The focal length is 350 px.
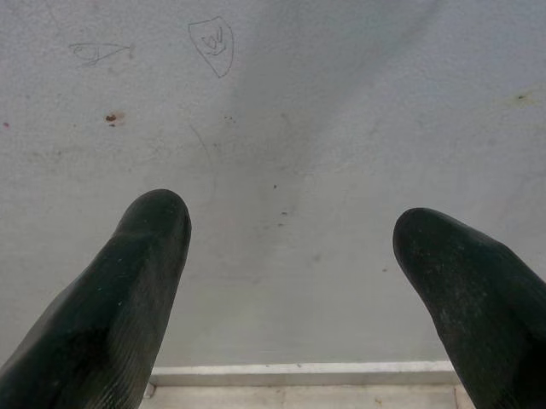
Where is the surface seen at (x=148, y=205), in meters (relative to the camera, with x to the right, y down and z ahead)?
(-0.033, 0.000, 0.092)

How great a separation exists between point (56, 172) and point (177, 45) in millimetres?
194

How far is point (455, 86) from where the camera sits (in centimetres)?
28.7

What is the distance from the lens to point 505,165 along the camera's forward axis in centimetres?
34.3

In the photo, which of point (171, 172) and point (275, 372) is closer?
point (171, 172)

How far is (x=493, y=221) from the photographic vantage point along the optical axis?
0.398 meters

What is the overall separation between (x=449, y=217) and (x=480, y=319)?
33 mm

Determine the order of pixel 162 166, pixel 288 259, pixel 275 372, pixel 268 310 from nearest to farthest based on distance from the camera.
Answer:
pixel 162 166, pixel 288 259, pixel 268 310, pixel 275 372

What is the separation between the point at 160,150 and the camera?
33.3cm

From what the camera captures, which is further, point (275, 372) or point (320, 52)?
point (275, 372)

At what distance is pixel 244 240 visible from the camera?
428 millimetres

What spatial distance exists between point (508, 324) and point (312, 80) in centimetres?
25.4

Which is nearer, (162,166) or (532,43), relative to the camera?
(532,43)

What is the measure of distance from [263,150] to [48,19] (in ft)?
0.629

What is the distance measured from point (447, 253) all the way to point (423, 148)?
277 millimetres

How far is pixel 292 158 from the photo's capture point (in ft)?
1.112

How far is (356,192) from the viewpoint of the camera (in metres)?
0.370

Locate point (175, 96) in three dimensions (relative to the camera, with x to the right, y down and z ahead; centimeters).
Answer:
(-8.4, -9.2, 29.4)

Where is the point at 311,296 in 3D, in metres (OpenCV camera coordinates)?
(0.055, 0.134, 0.516)

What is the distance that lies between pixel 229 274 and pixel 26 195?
255 mm

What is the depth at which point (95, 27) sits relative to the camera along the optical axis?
255 millimetres

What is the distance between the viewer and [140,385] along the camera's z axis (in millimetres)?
71

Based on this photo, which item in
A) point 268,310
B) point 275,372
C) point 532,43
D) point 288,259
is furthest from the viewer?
point 275,372
